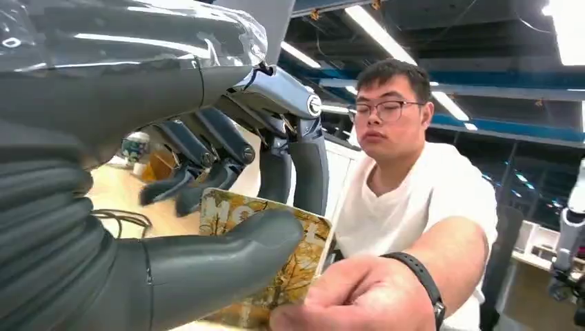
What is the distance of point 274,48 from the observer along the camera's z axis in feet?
1.55

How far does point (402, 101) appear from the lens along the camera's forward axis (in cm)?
56.0
